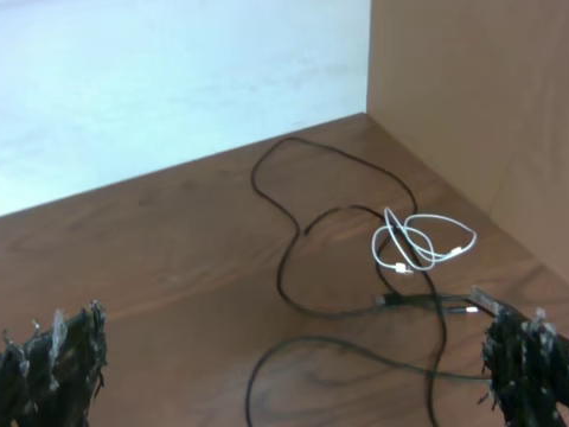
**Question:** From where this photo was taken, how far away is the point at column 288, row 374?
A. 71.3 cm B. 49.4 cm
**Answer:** B

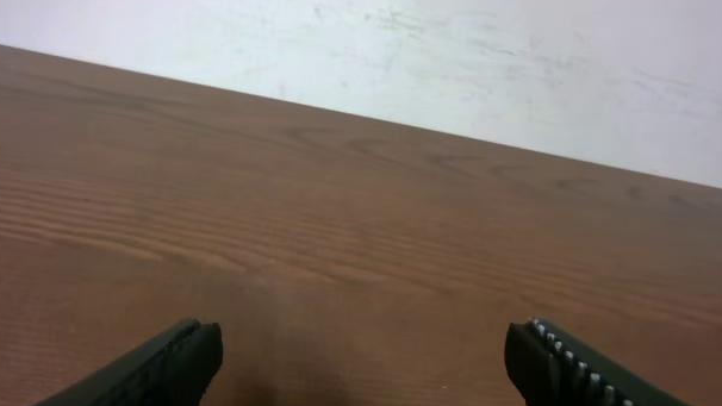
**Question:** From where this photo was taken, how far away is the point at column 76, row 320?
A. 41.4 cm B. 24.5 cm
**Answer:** B

